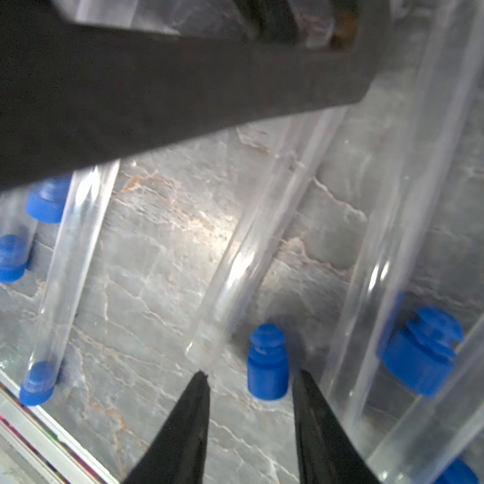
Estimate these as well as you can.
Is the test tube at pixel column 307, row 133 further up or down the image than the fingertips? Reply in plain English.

The test tube at pixel column 307, row 133 is further up in the image.

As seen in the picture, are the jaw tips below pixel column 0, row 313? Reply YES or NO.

YES.

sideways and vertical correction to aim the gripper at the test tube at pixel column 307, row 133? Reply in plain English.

1.7 centimetres to the right and 7.7 centimetres up, roughly.

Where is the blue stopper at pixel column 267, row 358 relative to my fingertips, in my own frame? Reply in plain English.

0.6 centimetres to the right, 1.2 centimetres up and 0.3 centimetres forward from the fingertips.

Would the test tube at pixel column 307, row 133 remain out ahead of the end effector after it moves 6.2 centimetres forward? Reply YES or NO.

NO.

